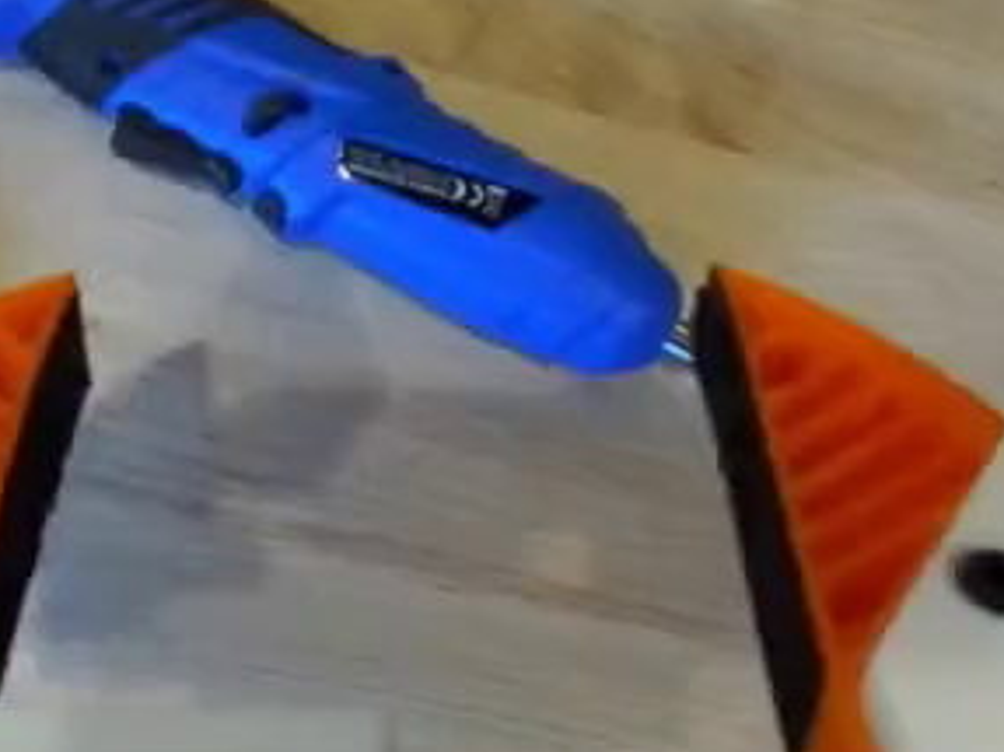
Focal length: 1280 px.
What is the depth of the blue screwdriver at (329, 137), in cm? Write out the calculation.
Real size ≈ 5.2 cm
Edges: (280, 238), (370, 57)
Apparent size = √((370 - 280)² + (238 - 57)²) = 202 px
Distance from the camera = focal length · real size / apparent size = 1280 · 5.2 / 202 = 33.0 cm
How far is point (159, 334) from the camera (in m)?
0.34
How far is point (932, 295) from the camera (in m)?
0.37
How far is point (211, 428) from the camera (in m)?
0.34
